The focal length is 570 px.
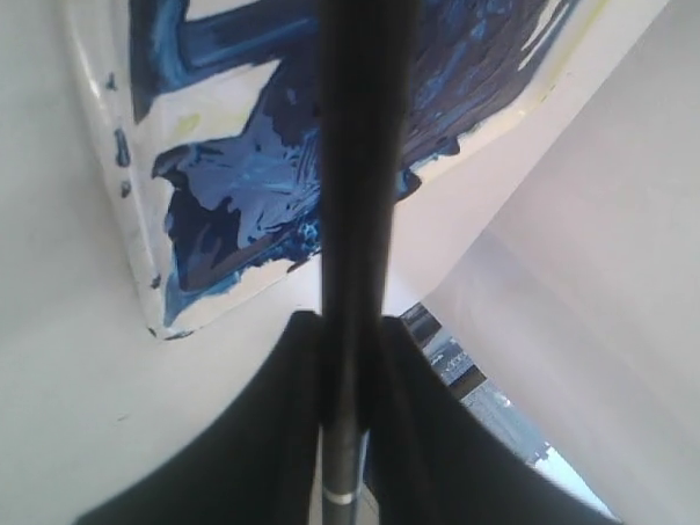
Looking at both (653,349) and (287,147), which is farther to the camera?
(653,349)

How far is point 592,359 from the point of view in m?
0.657

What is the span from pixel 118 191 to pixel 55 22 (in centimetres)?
5.0

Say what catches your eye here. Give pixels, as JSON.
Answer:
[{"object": "brush", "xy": [357, 157]}]

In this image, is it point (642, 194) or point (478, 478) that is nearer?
point (478, 478)

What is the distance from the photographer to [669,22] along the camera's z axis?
45.4 centimetres

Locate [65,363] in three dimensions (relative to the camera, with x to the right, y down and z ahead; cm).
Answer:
(-9.9, 3.5, 20.4)

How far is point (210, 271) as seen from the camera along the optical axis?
215 mm

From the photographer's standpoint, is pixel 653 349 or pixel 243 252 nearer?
pixel 243 252

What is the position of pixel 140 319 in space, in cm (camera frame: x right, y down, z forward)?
(-7.8, 2.1, 21.5)

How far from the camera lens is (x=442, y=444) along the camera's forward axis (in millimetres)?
77

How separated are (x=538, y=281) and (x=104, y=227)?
585mm

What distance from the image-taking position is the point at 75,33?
109mm

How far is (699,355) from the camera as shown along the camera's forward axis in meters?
0.553

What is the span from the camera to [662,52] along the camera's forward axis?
467 millimetres

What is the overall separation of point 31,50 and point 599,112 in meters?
0.522

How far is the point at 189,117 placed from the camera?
146mm

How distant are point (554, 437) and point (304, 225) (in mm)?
629
